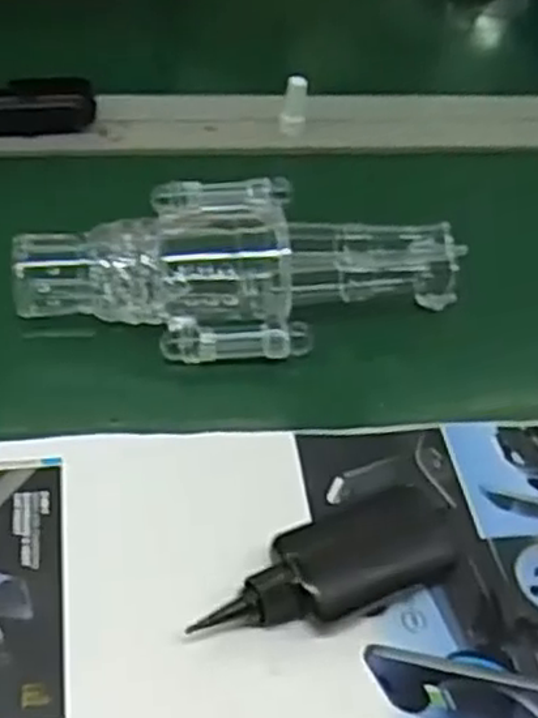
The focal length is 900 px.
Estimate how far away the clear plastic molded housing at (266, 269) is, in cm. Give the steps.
Endpoints: (10, 278), (467, 252)
Physical size ≈ 30.7 cm
Size in the image = √((467 − 10)² + (278 − 252)²) = 458 px
Depth = focal length × physical size ÷ size in the image = 900 × 30.7 ÷ 458 = 60.3 cm
